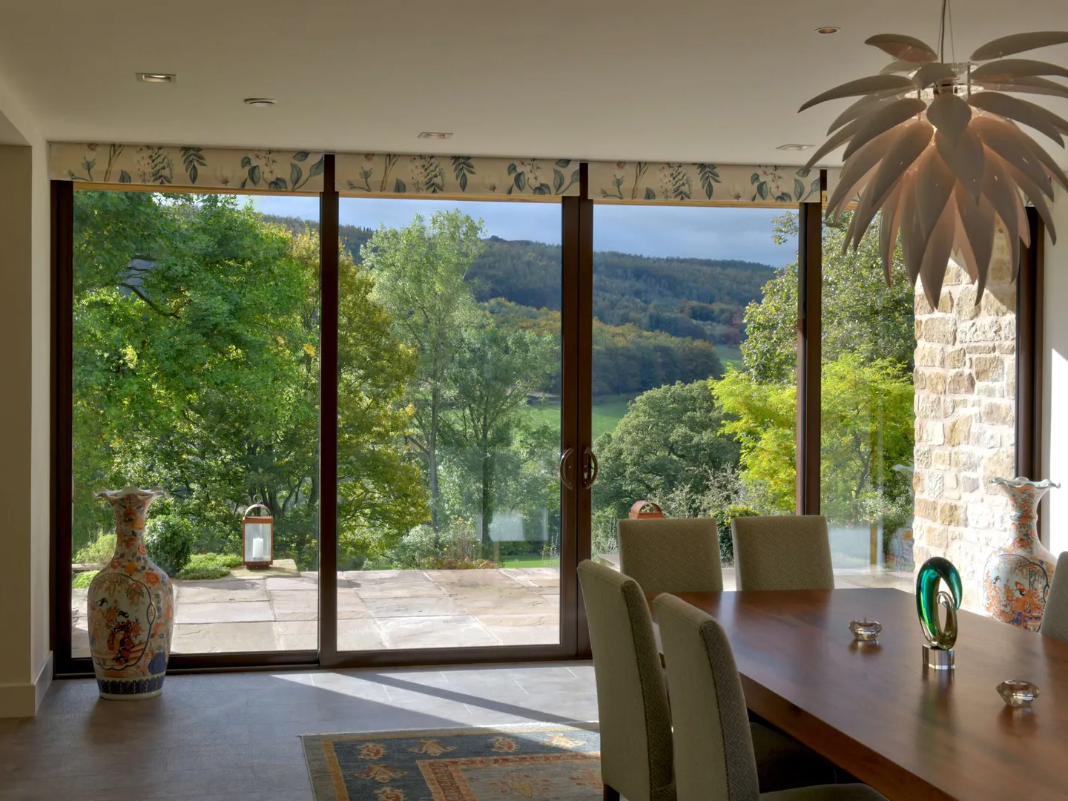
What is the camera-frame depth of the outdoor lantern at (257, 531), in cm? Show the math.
Opposite edges: (256, 503), (258, 568)
Physical size parallel to the image plane ≈ 32.2 cm
Size in pixels = √((258 - 256)² + (568 - 503)²) = 65 px
Focal length ≈ 1150 px
Distance = focal length × physical size / size in pixels = 1150 × 32.2 / 65 = 569.7 cm
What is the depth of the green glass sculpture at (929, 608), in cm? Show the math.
Opposite edges: (941, 557), (934, 647)
Physical size parallel to the image plane ≈ 23.8 cm
Size in pixels = √((941 - 934)² + (647 - 557)²) = 90 px
Distance = focal length × physical size / size in pixels = 1150 × 23.8 / 90 = 304.1 cm
